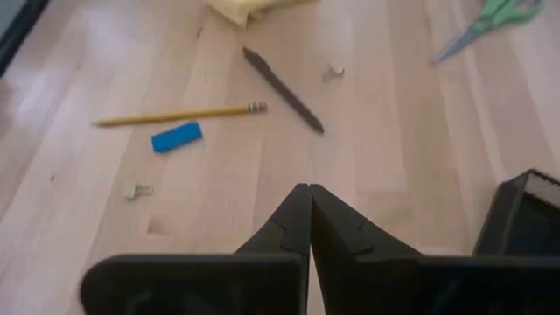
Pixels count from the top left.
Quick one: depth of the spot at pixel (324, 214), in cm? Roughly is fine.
8 cm
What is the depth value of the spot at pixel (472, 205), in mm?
252 mm
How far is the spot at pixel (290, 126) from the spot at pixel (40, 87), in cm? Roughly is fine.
30 cm
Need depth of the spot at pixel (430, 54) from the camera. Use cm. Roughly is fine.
33 cm
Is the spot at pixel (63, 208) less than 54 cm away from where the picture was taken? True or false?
true
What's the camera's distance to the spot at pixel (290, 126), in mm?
296 mm
